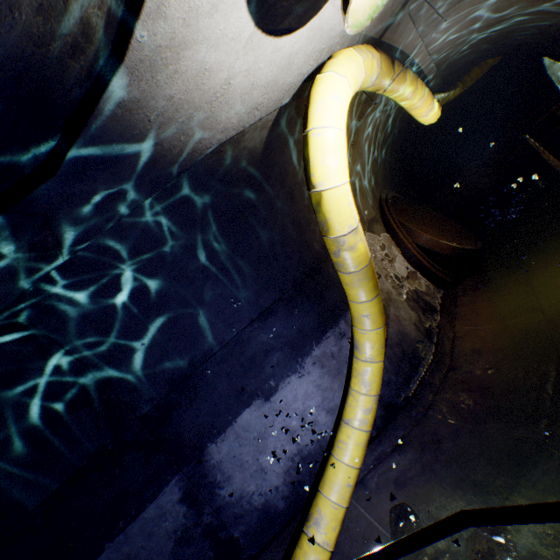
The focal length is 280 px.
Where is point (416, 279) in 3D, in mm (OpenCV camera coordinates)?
(3064, -10, 6305)

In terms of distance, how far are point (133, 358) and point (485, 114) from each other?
14530 millimetres

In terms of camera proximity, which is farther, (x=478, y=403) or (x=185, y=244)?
(x=478, y=403)

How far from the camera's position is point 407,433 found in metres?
4.13

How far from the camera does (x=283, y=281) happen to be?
14.1ft

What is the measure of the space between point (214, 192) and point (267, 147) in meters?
0.85

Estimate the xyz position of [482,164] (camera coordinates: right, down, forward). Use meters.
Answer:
(8.29, -4.71, 11.46)

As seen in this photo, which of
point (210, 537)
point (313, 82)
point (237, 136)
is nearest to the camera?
point (313, 82)

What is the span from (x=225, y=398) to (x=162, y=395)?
0.89 meters

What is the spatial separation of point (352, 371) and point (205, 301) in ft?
7.45

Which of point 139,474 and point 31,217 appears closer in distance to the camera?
point 31,217

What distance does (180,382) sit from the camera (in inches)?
159

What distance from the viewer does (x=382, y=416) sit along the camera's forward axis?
4293 mm

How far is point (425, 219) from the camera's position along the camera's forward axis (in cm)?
775

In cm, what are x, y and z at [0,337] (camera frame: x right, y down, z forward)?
(-273, 56, 273)

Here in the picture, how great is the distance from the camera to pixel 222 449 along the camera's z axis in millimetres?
4062

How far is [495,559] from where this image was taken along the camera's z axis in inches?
98.0

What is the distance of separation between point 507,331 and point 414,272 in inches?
81.8

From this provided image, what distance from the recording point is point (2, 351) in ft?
9.26

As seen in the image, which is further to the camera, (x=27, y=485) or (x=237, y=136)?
(x=27, y=485)

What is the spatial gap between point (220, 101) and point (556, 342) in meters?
5.58

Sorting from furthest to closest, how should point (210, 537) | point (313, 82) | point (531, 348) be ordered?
1. point (531, 348)
2. point (210, 537)
3. point (313, 82)

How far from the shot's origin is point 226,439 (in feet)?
13.4
